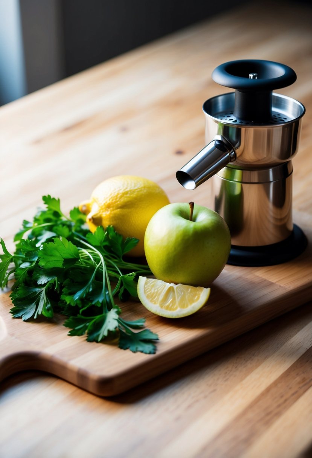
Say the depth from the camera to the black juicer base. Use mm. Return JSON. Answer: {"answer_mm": 848}
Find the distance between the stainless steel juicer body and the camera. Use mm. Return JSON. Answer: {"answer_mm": 803}
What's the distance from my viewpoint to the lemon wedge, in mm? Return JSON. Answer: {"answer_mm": 760}
